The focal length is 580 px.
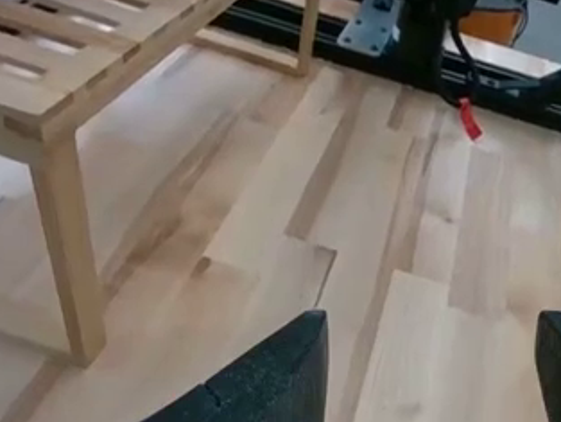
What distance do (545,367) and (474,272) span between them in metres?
0.351

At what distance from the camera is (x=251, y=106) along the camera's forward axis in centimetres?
55.7

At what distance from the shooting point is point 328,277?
0.411 meters

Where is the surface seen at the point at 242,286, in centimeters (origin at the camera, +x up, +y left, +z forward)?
(-5.1, 2.3, 39.7)

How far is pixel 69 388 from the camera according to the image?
1.095 ft

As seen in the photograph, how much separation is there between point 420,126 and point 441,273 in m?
0.200

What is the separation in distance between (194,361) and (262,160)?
0.657 feet

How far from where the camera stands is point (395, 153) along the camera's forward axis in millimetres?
532

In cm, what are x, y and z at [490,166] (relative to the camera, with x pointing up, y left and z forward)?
(4.4, -20.2, 53.7)

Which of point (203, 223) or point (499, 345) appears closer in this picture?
point (499, 345)

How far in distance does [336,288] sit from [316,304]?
21mm

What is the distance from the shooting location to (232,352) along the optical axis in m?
0.358

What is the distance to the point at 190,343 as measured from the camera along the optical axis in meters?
0.361

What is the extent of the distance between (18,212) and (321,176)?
0.729 ft

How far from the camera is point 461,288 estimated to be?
41.6 centimetres

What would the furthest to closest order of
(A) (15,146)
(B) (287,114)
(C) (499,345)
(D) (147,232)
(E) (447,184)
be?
(B) (287,114) → (E) (447,184) → (D) (147,232) → (C) (499,345) → (A) (15,146)

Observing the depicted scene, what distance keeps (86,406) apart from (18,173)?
0.202 meters

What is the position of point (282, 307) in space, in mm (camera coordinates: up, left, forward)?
(-64, -3, 387)

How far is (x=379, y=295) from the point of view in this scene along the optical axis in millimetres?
402

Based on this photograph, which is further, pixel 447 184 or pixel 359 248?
pixel 447 184

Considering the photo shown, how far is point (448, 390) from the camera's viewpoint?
349 millimetres

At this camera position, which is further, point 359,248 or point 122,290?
point 359,248

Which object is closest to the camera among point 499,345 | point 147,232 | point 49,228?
point 49,228
